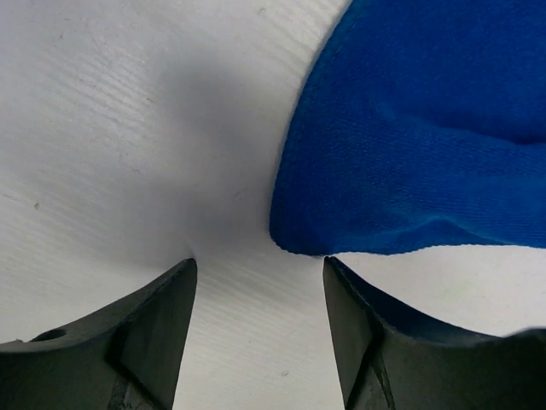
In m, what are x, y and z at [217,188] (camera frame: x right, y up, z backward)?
(-0.025, 0.008, -0.134)

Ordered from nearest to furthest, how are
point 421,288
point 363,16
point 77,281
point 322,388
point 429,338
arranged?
point 429,338 → point 363,16 → point 77,281 → point 421,288 → point 322,388

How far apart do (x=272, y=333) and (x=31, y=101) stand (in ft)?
0.481

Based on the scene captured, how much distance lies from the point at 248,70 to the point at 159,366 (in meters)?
0.099

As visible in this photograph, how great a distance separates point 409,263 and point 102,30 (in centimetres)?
15.9

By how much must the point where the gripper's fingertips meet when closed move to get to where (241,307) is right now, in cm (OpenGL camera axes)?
(-1.0, -2.6, -1.8)

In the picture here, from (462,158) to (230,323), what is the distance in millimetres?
134

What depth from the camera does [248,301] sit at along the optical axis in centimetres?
16.4

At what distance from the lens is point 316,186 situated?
13.8 centimetres

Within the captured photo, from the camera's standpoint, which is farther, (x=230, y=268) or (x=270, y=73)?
(x=230, y=268)

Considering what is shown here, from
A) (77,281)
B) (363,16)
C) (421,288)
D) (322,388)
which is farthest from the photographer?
(322,388)

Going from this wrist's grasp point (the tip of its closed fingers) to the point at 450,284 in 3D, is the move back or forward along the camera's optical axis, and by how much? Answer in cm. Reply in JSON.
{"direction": "forward", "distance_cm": 2.7}

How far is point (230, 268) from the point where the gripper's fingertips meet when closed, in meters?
0.015

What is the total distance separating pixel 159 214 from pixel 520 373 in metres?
0.126

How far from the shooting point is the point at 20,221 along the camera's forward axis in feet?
0.429

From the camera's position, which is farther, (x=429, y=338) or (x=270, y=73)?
(x=270, y=73)

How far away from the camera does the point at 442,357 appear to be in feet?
0.154

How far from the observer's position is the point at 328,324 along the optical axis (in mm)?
179

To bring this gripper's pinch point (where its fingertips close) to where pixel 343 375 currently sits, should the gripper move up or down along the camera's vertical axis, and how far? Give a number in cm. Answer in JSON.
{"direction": "down", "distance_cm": 3.2}

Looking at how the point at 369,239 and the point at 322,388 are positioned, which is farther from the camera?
the point at 322,388

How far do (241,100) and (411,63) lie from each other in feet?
0.207

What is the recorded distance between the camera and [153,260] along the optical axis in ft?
0.481

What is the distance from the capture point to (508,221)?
0.517ft

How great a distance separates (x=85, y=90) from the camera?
0.111 metres

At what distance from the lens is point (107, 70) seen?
109 mm

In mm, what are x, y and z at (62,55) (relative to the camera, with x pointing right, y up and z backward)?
(-69, 49, -106)

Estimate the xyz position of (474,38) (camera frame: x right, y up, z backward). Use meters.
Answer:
(0.070, 0.060, -0.118)
